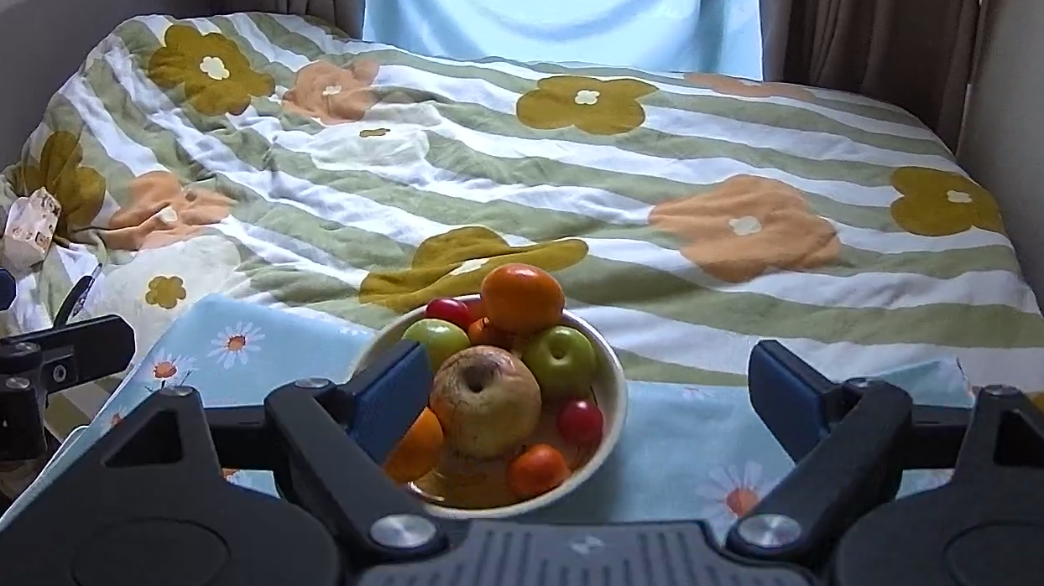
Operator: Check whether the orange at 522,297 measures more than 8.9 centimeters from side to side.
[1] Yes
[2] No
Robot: [2] No
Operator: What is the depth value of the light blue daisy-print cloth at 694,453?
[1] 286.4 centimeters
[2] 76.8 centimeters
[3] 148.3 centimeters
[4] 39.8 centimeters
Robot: [4] 39.8 centimeters
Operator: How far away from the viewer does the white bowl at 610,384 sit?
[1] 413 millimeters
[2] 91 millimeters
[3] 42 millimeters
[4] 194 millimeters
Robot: [1] 413 millimeters
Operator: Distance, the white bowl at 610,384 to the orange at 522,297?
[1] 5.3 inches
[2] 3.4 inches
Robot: [2] 3.4 inches
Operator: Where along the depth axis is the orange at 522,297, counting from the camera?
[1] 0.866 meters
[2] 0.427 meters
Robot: [2] 0.427 meters
